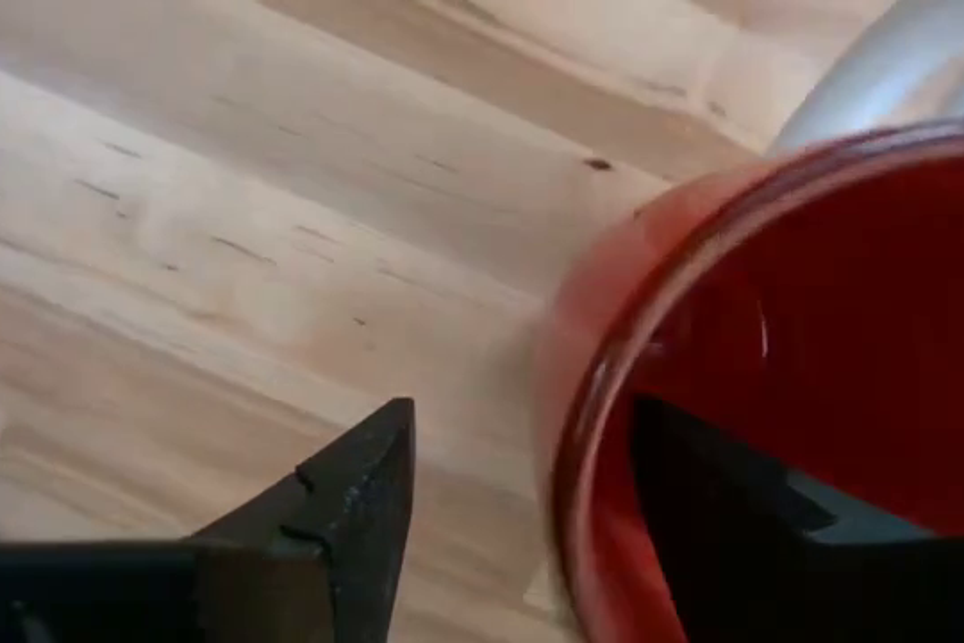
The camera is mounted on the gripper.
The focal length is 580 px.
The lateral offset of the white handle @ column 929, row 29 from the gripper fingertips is 4.4 inches to the right.
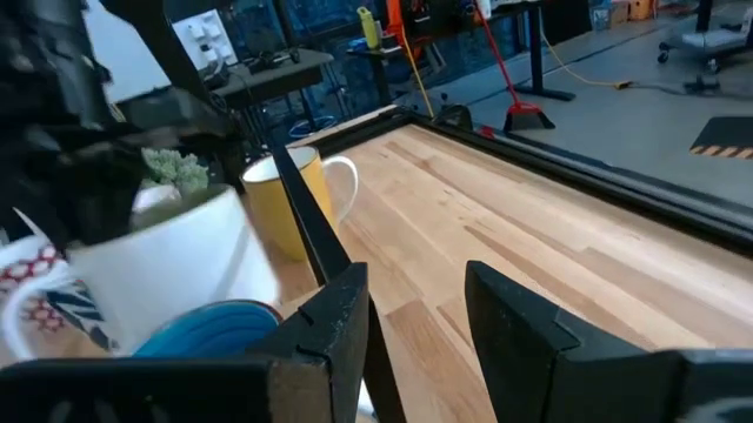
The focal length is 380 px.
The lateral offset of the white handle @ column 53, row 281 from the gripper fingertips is 12.8 inches to the left.
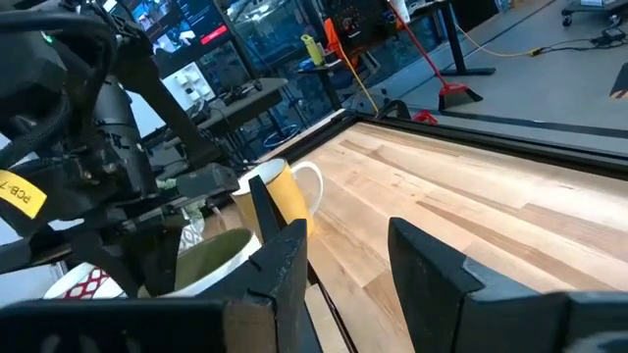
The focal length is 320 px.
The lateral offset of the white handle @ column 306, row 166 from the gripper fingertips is 1.2 inches to the left.
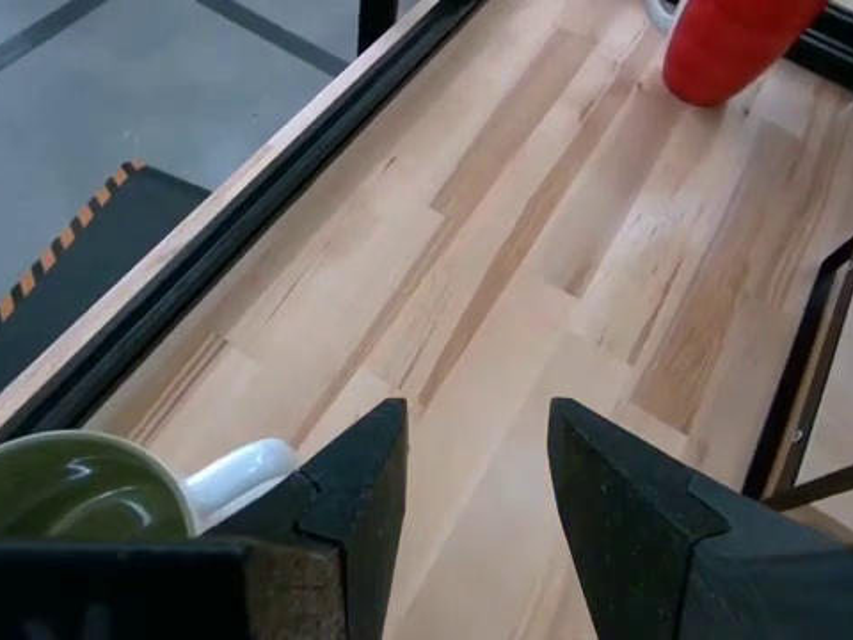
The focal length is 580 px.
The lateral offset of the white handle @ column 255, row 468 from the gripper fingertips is 3.0 inches to the left.
